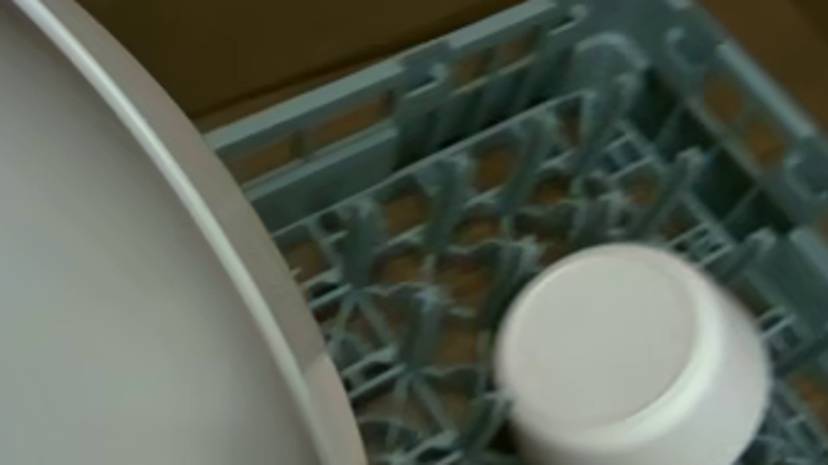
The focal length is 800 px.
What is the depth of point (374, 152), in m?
0.410
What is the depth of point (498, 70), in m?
0.422
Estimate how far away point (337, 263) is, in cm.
41.4
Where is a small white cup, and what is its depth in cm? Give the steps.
Pixel: (631, 369)
Opposite edges: (515, 431), (747, 315)
Span in pixels = √((747 − 515)² + (431 − 315)²) = 259 px
Real span ≈ 10.5 cm
Distance = focal length × real span / span in pixels = 800 × 10.5 / 259 = 32.4 cm
